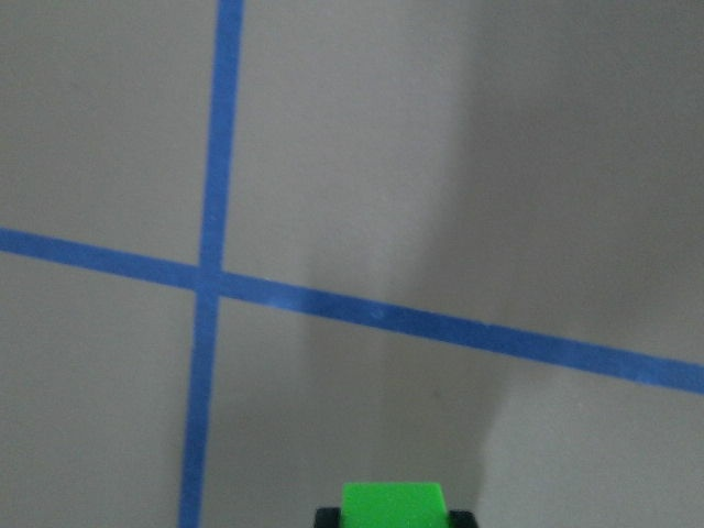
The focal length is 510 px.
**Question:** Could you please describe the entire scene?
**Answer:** The scene is a close view of a plain greyish surface on which two blue lines cross towards the left. At the bottom edge there is a bright green, block-like object with small dark parts on either side of it. Soft shadows fall across parts of the surface, which is otherwise bare.

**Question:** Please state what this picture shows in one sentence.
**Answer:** The picture shows a plain grey surface marked with two crossing blue lines, with a bright green block-like object at the bottom edge.

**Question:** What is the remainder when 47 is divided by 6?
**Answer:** The remainder is 5.

**Question:** Work out how far the green brick near (x=393, y=504) is from the point at (x=480, y=76). I need it in millimeters.
**Answer:** Around 139 mm.

